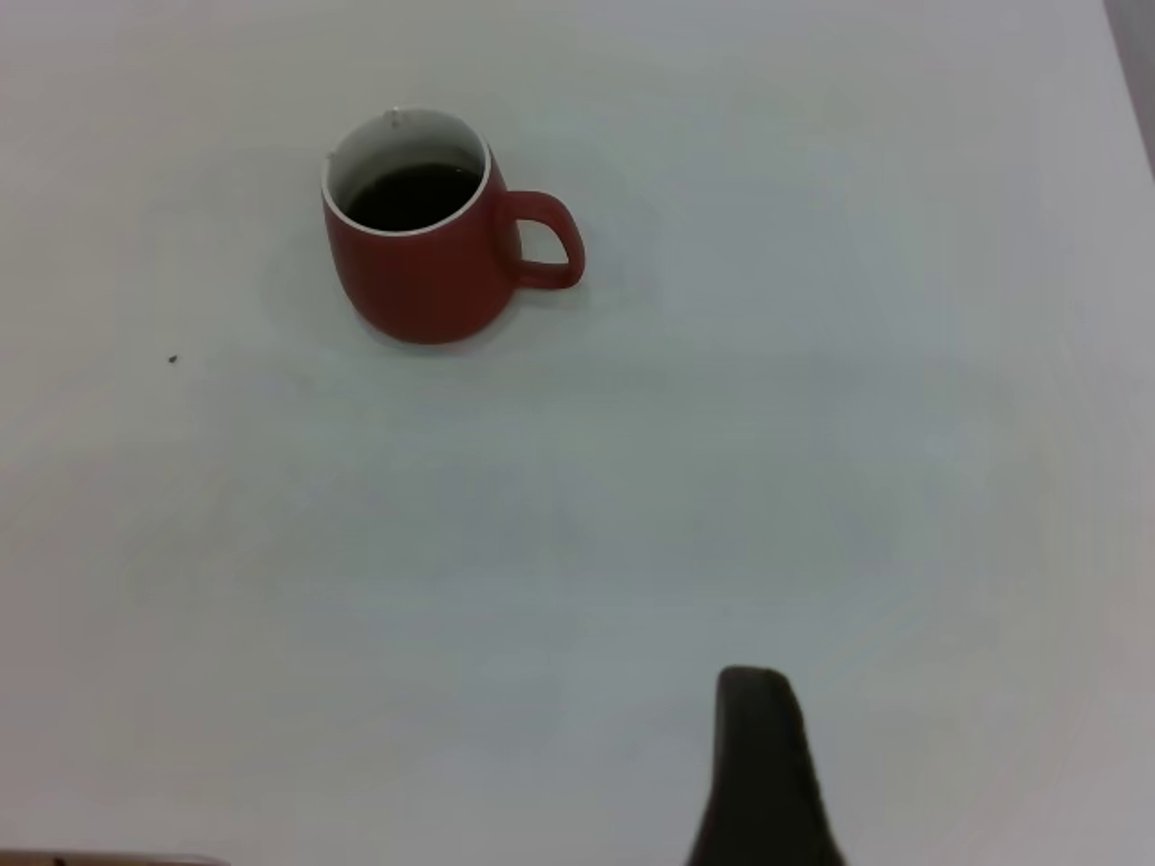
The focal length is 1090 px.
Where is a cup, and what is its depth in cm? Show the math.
Position in the image: (425, 262)
Opposite edges: (388, 113), (492, 321)
Apparent span = sqrt((492 - 388)^2 + (321 - 113)^2) = 233 px
Physical span: about 11.3 cm
Distance = focal length * physical span / apparent span = 1090 * 11.3 / 233 = 52.9 cm
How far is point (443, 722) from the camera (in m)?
0.466
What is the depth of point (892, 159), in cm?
60.2
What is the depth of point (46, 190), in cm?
61.4
